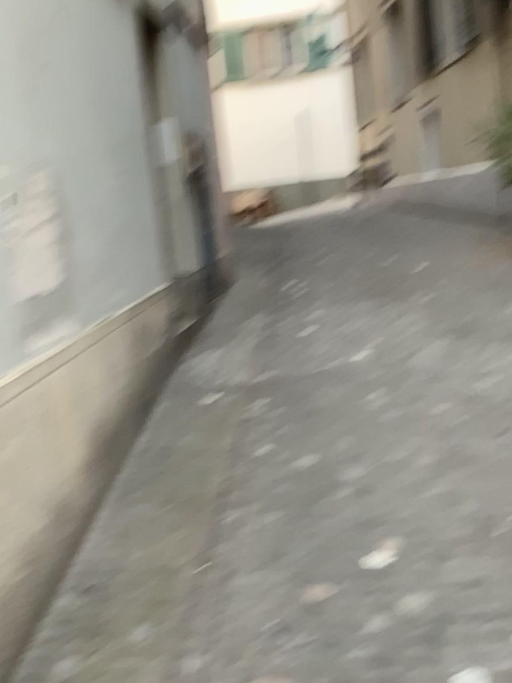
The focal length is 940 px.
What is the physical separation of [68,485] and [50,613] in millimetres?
536

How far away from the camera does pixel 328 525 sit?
3.43m

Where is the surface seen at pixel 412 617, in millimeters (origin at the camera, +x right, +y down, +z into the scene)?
(450, 794, 2738)

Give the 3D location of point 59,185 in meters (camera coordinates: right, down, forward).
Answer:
(-0.75, -0.60, 3.58)

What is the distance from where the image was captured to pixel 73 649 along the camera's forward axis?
2.71 m

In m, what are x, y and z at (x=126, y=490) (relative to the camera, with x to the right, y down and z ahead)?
(-0.54, 0.61, 3.89)

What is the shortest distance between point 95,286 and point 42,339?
854mm

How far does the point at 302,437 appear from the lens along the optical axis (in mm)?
4425

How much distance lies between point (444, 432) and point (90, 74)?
7.47ft

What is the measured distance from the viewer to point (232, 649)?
2.66 meters

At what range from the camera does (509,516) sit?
11.0 ft

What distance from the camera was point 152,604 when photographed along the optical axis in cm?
295

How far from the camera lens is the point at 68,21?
391cm

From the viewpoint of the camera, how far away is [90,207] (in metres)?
4.06

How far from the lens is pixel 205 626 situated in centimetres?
280
